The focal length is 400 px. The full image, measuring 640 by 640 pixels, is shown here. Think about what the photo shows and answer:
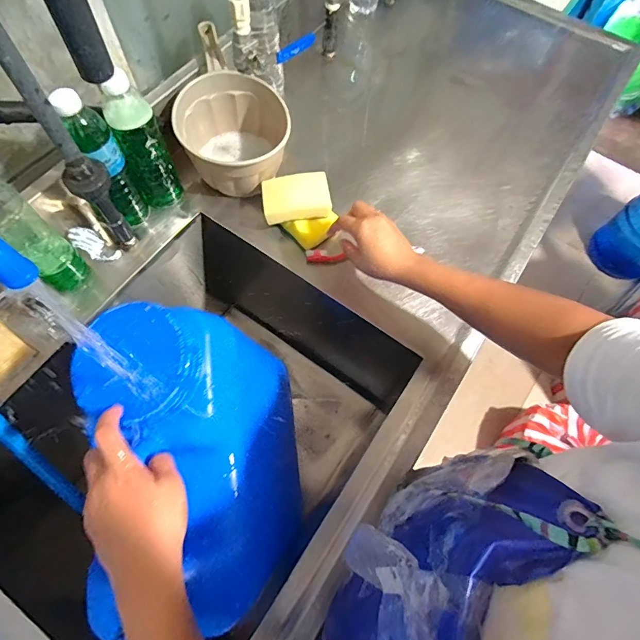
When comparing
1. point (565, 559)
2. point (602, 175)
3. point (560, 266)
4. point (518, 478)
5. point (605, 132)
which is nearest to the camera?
point (565, 559)

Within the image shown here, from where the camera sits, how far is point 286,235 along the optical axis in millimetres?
648

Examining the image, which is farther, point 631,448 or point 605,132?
point 605,132

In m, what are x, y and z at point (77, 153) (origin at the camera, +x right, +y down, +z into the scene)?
(-0.278, -0.191, 0.464)

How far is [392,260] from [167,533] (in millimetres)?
377

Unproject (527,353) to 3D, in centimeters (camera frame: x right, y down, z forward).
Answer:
(23.4, 3.7, 45.5)

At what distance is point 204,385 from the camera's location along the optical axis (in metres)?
0.407

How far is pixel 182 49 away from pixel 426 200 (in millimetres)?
511

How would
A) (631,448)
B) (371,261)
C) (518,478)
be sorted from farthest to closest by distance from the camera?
1. (371,261)
2. (518,478)
3. (631,448)

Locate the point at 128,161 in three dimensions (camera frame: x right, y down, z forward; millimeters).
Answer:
(-268, -221, 564)

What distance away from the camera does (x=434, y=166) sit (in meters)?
0.744

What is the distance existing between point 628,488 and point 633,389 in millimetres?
85

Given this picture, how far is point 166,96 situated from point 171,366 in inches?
18.25

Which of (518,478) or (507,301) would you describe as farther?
(507,301)

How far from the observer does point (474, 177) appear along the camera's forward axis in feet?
2.469

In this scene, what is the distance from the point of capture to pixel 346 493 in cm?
51.5

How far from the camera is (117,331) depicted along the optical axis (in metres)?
0.396

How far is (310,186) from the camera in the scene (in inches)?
24.77

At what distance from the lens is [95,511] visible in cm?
32.4

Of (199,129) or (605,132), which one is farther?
(605,132)

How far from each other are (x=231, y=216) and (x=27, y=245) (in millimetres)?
280

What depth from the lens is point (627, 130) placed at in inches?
83.01

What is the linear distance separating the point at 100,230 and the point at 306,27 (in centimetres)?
56.4
